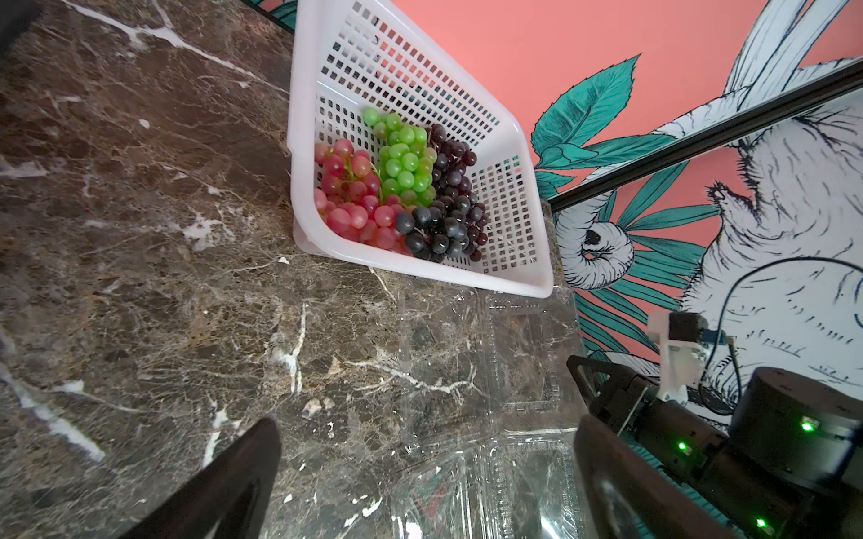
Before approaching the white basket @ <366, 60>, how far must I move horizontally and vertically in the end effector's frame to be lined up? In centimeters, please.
6.5 left, 12.4 up

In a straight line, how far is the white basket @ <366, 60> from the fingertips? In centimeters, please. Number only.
37.4

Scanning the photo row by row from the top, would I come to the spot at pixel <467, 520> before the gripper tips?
no

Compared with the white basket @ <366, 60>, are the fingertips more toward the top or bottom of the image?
bottom

